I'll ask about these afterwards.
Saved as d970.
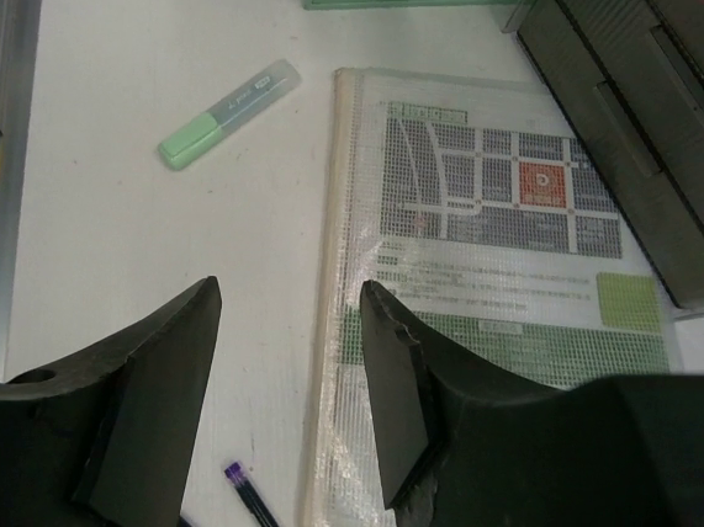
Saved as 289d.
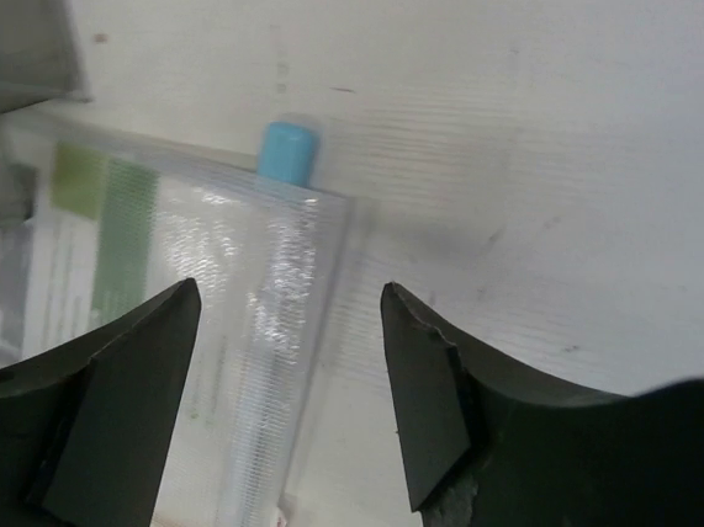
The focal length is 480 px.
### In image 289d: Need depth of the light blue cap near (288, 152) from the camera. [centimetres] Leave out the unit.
22.2

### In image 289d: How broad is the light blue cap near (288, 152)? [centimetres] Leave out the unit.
2.6

